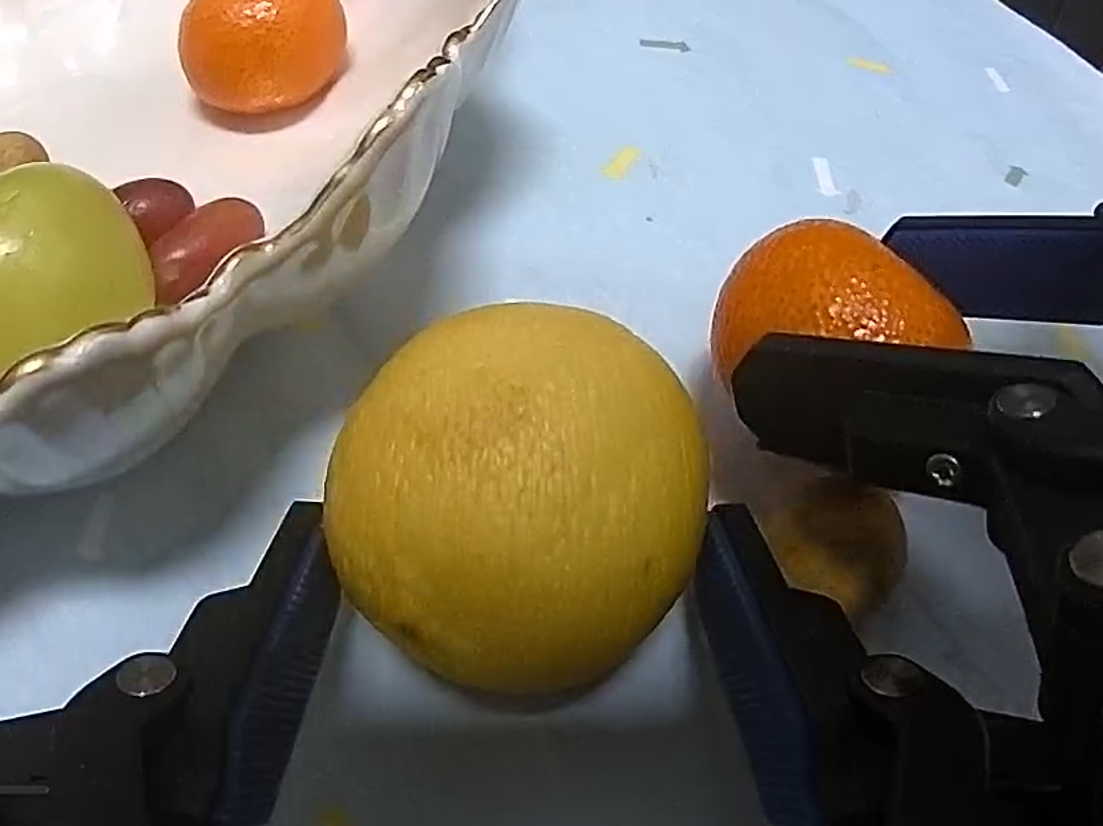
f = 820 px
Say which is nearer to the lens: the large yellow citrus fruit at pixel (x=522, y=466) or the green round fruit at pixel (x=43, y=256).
the large yellow citrus fruit

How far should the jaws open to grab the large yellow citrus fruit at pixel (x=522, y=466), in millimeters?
I'd say 48 millimeters.

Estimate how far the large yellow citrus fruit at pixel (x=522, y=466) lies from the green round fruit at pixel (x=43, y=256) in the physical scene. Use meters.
It's about 0.091 meters.

